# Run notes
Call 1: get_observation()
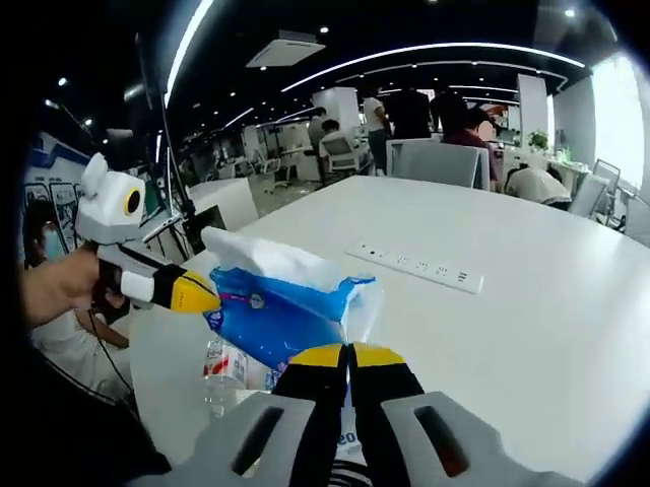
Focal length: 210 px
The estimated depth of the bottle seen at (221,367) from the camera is 8.3 in.
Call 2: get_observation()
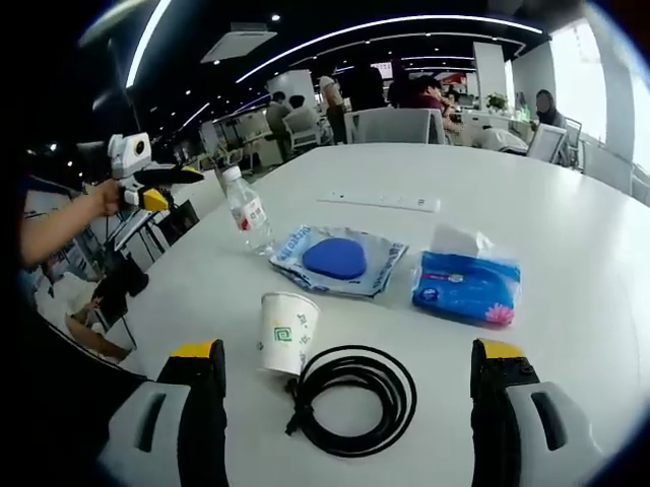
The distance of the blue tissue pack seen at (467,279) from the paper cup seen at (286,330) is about 8.6 in.
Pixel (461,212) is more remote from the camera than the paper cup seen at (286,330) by 7.6 in.
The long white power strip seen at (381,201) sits 19.3 in from the camera.
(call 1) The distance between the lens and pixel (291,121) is 185.8 in.
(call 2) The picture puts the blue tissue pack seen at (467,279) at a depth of 9.1 in.
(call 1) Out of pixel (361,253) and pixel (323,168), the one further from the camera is pixel (323,168).
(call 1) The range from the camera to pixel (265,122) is 191.7 in.
